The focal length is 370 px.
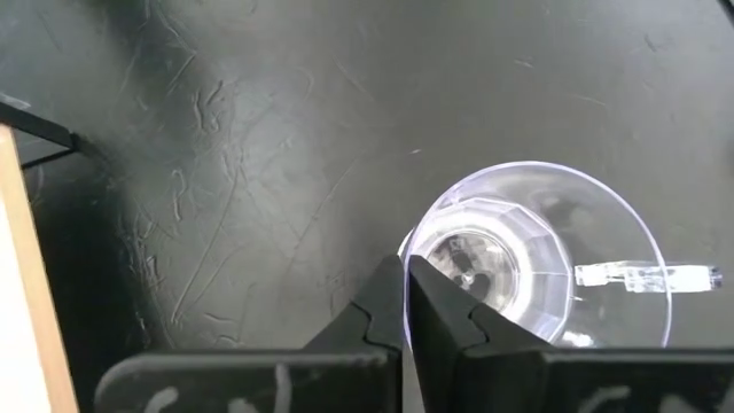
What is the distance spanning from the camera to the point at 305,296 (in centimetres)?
18.2

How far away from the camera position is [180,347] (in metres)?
0.180

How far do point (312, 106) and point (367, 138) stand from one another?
0.110 feet

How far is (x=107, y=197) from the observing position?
0.619 ft

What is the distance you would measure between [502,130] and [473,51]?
1.81 inches

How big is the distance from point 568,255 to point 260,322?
0.139 metres

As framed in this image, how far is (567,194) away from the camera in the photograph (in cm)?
11.9

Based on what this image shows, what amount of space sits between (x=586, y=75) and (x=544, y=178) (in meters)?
0.114

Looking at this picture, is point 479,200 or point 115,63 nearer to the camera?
point 479,200

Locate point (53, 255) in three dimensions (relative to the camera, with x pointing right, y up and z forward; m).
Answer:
(-0.160, -0.023, 0.185)

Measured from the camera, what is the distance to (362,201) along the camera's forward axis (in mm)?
188

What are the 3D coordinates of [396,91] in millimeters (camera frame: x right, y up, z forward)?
(14, 62, 195)

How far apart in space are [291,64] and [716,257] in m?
0.237

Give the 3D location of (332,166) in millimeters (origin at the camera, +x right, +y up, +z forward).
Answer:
(-19, 22, 190)

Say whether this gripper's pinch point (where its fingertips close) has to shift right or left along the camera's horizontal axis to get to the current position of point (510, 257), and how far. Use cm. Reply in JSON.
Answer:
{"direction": "right", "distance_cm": 4.5}

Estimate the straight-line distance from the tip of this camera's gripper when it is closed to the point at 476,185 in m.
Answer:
0.045

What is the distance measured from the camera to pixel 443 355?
6.8 centimetres

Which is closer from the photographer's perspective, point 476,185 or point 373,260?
point 476,185

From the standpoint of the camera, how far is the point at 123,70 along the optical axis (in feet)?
0.647

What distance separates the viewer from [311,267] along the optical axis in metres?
0.184

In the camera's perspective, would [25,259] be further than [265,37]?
No

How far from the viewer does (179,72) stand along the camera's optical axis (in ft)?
0.646

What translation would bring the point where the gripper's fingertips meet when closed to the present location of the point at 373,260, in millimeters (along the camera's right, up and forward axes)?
(-8, -6, 75)

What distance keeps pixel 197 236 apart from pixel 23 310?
0.069 m

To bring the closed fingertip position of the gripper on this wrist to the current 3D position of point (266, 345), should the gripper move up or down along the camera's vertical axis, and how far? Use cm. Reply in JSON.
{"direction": "down", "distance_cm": 4.7}
